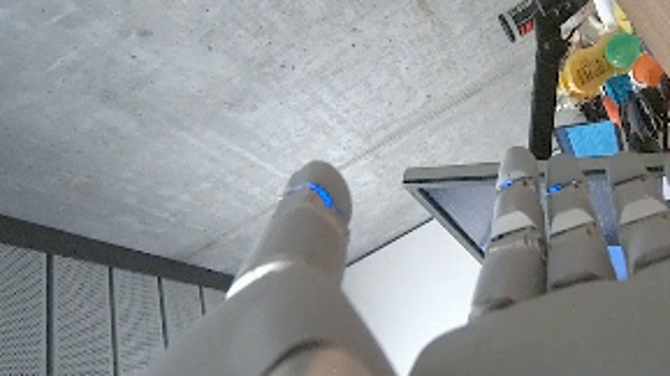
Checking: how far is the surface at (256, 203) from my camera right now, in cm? Approximately 199.5 cm.
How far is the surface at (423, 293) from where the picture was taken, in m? Estimated at 2.472 m.
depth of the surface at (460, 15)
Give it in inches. Approximately 56.5 in.
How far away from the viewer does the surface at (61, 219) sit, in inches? Maybe 70.4 in.
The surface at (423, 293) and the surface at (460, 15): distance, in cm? ~139.4 cm
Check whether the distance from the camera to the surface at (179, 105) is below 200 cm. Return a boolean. True
